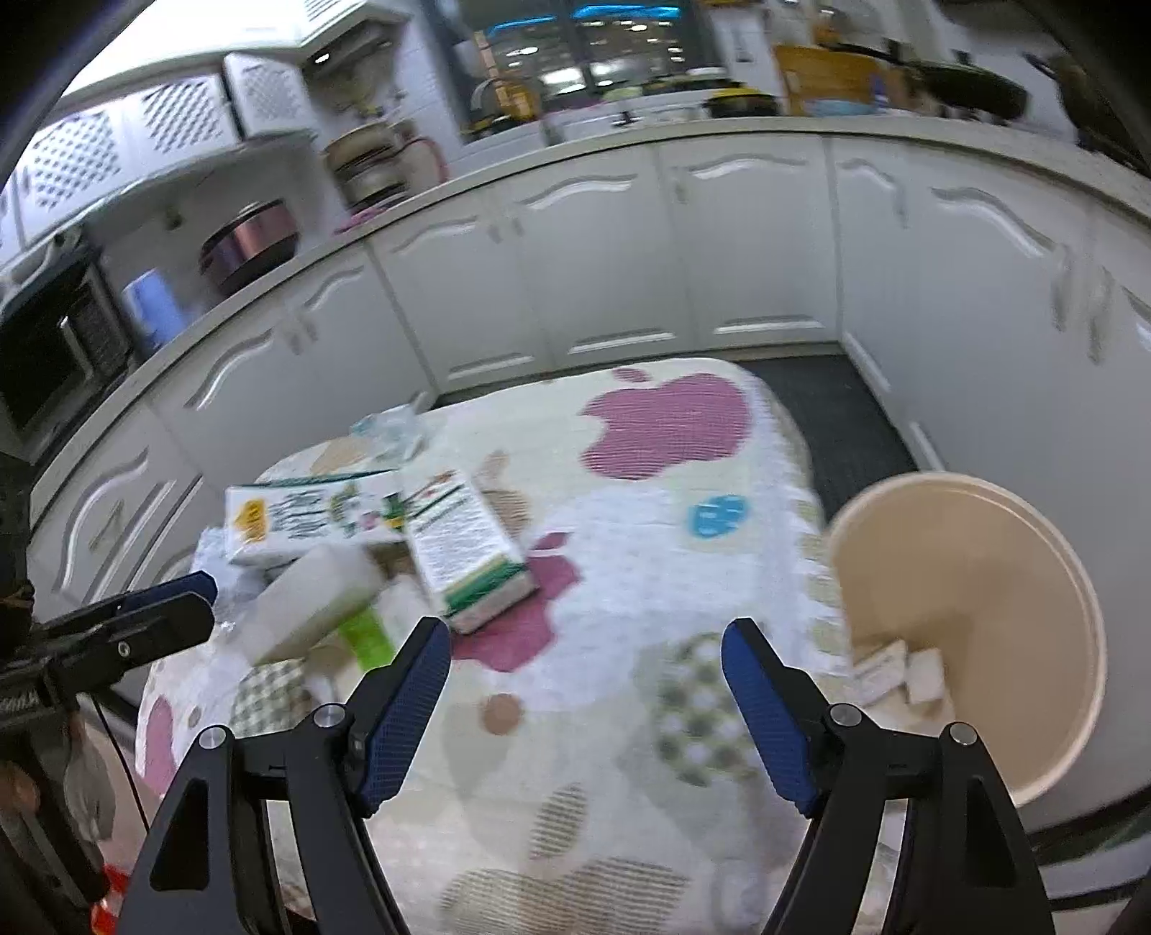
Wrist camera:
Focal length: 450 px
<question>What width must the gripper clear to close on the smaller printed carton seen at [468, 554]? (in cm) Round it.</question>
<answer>~5 centimeters</answer>
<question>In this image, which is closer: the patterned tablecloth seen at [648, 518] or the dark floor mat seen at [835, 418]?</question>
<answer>the patterned tablecloth</answer>
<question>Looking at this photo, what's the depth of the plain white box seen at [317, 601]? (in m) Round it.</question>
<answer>~0.20 meters</answer>
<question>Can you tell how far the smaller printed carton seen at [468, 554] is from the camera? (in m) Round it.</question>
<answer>~0.23 meters</answer>
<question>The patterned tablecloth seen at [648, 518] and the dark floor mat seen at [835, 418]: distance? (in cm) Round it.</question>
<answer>~100 centimeters</answer>
